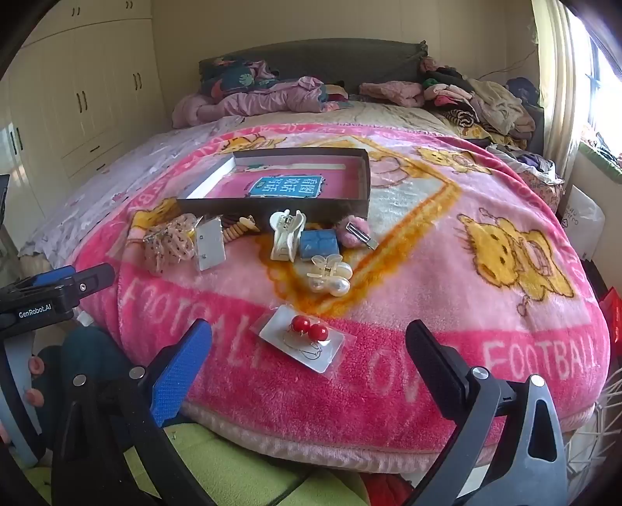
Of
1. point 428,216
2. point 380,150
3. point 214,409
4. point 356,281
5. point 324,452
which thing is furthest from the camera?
point 380,150

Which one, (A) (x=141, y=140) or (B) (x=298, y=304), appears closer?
(B) (x=298, y=304)

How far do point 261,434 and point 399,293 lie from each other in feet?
0.64

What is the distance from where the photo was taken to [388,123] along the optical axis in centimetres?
90.2

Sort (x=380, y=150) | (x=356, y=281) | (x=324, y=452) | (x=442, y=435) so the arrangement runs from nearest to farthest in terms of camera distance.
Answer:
(x=442, y=435) → (x=324, y=452) → (x=356, y=281) → (x=380, y=150)

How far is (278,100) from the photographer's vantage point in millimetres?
1239

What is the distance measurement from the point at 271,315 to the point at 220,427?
13.0 cm

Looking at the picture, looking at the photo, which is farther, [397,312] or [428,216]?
[428,216]

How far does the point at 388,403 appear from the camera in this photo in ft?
0.54

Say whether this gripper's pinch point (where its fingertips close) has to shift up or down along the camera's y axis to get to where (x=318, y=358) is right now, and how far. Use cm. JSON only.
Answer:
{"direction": "down", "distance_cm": 5.0}

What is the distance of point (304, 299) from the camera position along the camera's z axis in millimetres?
244

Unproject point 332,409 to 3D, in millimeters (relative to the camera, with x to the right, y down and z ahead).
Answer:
(20, 128, 168)

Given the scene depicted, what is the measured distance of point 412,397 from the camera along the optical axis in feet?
0.53

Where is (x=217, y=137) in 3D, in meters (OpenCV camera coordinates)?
(-0.316, -0.408, 0.715)

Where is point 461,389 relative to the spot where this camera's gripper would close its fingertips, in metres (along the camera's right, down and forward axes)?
(0.048, 0.007, -0.072)

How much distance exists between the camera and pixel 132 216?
1.270ft

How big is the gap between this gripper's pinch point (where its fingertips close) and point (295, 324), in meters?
0.08

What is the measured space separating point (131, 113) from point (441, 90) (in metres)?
2.93

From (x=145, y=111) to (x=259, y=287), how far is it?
2.99 m

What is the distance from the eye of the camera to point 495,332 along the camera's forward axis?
18.0 cm

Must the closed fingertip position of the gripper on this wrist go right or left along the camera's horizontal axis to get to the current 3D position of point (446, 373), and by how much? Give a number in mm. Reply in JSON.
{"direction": "right", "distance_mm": 47}

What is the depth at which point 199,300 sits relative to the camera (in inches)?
9.73

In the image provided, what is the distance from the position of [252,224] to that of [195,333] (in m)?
0.22

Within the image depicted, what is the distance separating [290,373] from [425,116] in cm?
143.1

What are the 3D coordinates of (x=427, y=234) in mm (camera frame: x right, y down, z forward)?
(156, -28, 287)

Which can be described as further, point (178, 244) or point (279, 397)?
point (178, 244)

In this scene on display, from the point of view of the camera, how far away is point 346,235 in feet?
0.89
